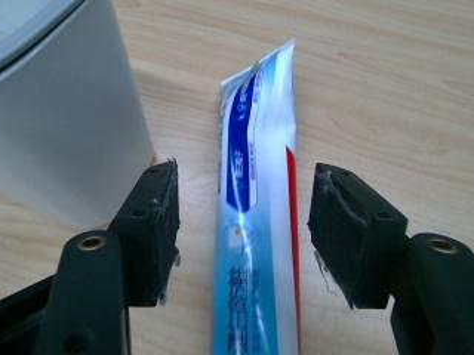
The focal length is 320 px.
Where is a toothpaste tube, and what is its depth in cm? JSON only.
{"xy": [256, 200], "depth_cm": 14.7}
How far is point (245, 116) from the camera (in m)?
0.170
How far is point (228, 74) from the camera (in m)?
0.235
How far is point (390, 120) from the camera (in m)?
0.212
